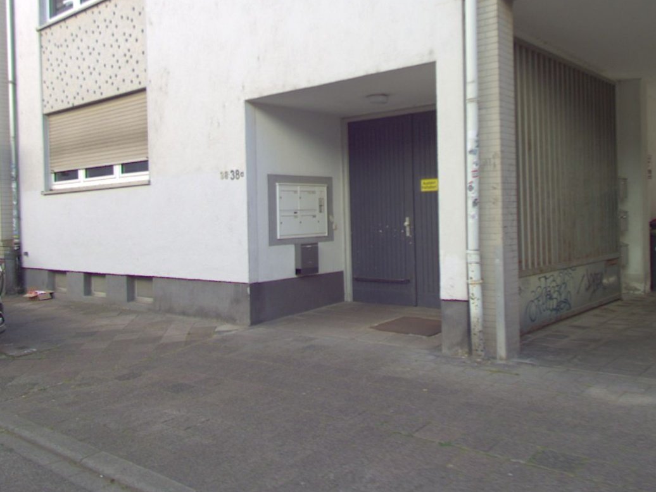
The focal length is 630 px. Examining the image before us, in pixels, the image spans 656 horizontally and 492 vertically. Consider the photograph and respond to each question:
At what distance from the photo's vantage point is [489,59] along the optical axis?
5.64 meters

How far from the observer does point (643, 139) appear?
9425mm

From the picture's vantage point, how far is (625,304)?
860 centimetres

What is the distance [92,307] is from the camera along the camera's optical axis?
32.3 ft

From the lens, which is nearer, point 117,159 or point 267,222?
point 267,222

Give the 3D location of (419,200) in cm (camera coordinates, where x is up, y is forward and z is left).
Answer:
(60, 842, -121)

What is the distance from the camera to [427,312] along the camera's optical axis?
26.8 feet

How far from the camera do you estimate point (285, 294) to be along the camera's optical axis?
8217 millimetres

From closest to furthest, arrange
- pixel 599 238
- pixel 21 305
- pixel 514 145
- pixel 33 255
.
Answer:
pixel 514 145 < pixel 599 238 < pixel 21 305 < pixel 33 255

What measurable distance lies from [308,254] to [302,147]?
140 cm

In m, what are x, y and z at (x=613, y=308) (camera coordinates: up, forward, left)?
(-0.76, 8.15, -3.60)

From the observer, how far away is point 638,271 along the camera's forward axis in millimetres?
9571

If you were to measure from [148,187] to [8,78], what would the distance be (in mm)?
4684

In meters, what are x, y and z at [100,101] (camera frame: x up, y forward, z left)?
(2.23, 9.81, 3.61)

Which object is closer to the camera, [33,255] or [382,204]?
[382,204]

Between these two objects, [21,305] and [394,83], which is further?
[21,305]

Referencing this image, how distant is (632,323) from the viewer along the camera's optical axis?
288 inches

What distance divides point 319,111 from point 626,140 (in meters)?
4.58

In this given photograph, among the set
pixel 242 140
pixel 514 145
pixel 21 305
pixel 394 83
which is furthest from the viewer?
pixel 21 305

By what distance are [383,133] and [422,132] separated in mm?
632

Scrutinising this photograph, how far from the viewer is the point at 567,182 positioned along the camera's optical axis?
291 inches

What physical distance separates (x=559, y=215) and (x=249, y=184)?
142 inches

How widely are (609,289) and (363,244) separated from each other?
10.8ft
